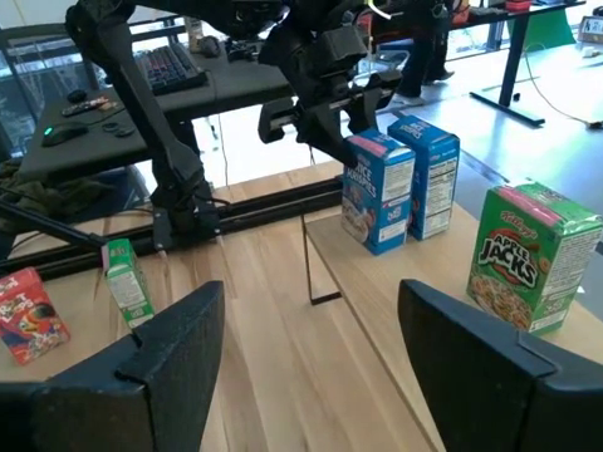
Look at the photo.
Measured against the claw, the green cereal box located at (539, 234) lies right.
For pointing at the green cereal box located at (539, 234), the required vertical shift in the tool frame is down.
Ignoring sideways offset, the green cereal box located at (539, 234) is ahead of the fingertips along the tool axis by 7.2 in.
